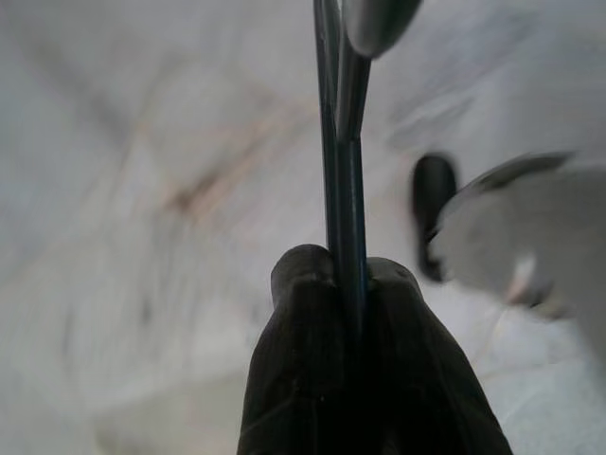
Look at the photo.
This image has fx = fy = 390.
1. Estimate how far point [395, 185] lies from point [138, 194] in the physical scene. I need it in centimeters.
Roughly 43.1 cm in a straight line.
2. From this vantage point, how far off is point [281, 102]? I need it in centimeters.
It's roughly 59.7 cm from the lens.
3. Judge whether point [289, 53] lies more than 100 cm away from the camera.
No
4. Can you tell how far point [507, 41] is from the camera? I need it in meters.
Point [507, 41] sits about 0.541 m away.
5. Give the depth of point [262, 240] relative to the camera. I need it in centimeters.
About 63.0 cm.
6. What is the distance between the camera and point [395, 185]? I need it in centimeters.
58.7 cm.
